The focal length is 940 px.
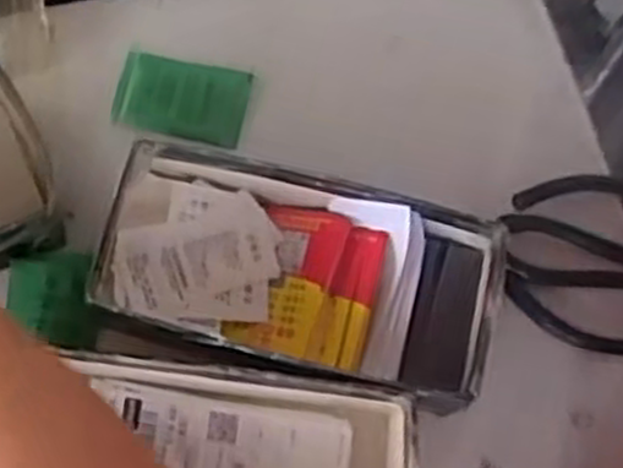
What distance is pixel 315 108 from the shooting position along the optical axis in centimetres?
62.3

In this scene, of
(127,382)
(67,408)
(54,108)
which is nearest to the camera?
(67,408)

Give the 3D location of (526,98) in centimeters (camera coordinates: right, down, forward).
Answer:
(13.7, -8.7, 64.4)

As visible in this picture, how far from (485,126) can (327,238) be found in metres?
0.15

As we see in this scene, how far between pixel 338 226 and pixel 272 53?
0.14 metres

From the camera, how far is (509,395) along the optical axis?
0.56 metres

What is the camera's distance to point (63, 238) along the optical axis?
1.844 ft

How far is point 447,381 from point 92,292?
8.09 inches

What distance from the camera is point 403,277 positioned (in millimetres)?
556

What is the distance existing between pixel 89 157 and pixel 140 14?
10.6 cm

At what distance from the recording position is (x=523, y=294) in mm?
586

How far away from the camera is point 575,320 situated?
584mm

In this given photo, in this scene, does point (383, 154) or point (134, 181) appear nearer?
point (134, 181)

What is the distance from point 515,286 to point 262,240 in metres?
0.15

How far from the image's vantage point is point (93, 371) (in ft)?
1.70

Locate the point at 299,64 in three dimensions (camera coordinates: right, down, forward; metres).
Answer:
(-0.009, -0.112, 0.632)

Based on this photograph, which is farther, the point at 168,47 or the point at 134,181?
the point at 168,47

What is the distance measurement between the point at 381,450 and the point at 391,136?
0.667 ft

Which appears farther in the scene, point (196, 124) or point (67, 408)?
point (196, 124)

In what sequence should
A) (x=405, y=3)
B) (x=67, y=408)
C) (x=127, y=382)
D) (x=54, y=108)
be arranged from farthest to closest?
(x=405, y=3), (x=54, y=108), (x=127, y=382), (x=67, y=408)

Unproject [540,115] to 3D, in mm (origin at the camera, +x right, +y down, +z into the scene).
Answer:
(144, -76, 640)

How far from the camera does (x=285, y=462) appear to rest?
20.59 inches

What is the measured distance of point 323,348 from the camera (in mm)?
535
